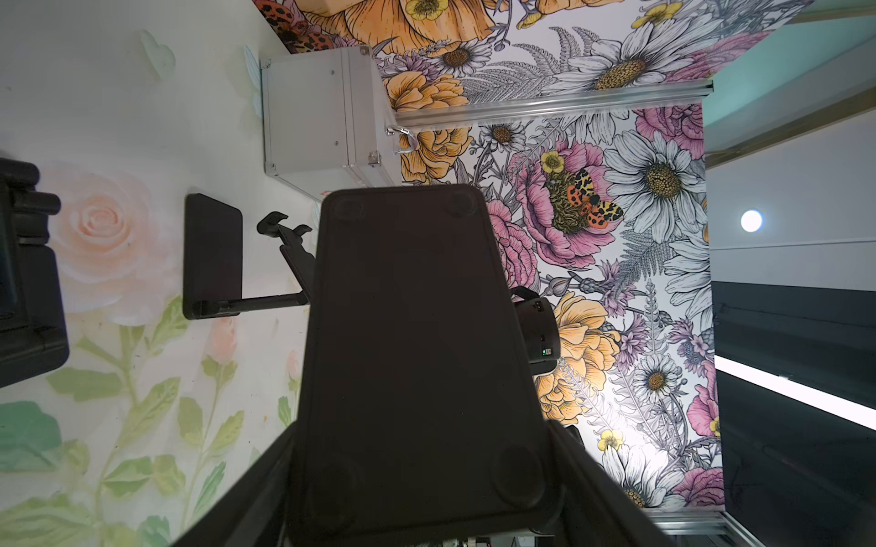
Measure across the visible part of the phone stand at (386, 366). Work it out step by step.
True size: about 6.8 cm
Edges: (303, 366), (530, 366)
Apparent size = 530 - 303 = 227 px
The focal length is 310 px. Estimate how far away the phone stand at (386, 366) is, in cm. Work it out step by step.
Depth = focal length * true size / apparent size = 310 * 6.8 / 227 = 9.3 cm
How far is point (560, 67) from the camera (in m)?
0.681
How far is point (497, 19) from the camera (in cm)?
52.6
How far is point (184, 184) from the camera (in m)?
0.293
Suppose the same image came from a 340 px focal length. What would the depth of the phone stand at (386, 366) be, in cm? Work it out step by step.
Depth = focal length * true size / apparent size = 340 * 6.8 / 227 = 10.2 cm
